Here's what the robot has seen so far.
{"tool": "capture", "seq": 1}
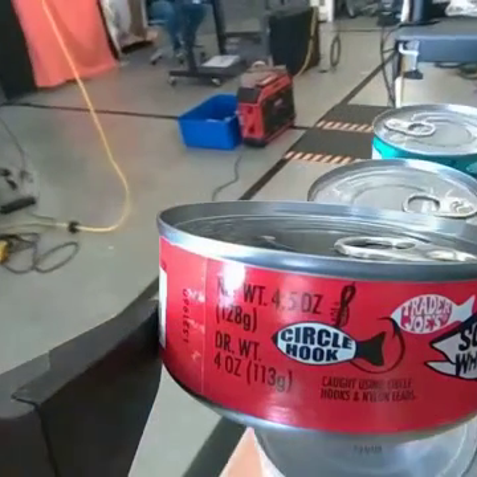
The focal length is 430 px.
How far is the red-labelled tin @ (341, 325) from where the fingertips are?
~1.5 in
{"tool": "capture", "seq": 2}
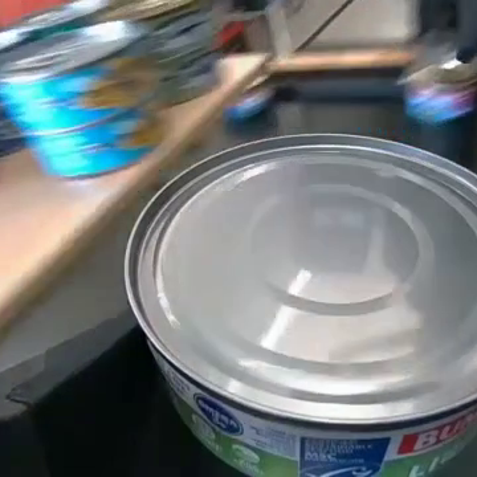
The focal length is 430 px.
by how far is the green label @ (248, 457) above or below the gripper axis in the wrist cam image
Down: 0.4 in
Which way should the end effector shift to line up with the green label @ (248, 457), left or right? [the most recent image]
Left
